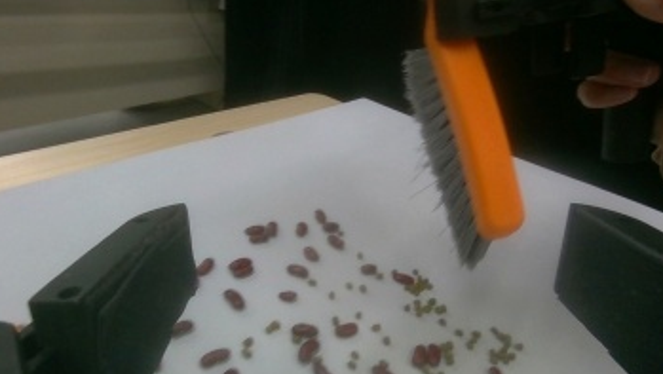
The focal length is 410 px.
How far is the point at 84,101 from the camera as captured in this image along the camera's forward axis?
1.38 metres

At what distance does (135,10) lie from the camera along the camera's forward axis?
4.518 feet

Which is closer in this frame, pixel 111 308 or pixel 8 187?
pixel 111 308

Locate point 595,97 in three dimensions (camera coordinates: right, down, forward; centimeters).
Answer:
(15.1, -5.1, 23.5)

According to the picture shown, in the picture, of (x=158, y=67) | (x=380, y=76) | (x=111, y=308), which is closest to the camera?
(x=111, y=308)

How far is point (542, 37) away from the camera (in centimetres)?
23.3

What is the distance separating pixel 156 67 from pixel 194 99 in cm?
22.8

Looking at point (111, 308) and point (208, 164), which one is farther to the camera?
point (208, 164)

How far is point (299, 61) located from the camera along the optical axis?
1463 mm

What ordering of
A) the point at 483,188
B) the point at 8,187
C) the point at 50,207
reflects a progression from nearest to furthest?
the point at 483,188
the point at 50,207
the point at 8,187

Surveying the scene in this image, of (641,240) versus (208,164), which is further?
(208,164)

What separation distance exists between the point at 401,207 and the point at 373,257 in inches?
3.40

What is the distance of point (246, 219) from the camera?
0.34 m

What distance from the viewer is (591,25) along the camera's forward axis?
200mm

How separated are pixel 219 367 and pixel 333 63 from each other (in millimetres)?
1174

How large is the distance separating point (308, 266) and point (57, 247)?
17.2 centimetres

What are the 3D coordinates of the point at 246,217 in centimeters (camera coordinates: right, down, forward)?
(-7.1, 2.5, 34.3)

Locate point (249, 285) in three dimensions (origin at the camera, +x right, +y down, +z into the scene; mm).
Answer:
(-55, 66, 275)

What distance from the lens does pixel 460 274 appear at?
0.32 meters

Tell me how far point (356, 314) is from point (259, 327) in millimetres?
63

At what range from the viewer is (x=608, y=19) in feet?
0.67

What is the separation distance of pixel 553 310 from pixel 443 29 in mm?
223

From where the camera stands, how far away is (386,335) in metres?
0.26
